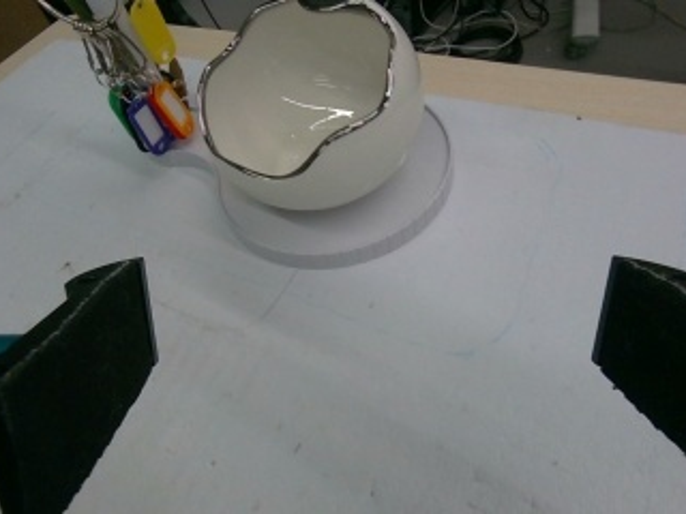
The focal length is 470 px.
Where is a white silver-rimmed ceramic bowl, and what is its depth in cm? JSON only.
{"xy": [309, 91], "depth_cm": 32.0}
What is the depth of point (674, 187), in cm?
28.0
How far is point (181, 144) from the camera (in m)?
0.371
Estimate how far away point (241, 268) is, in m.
0.307
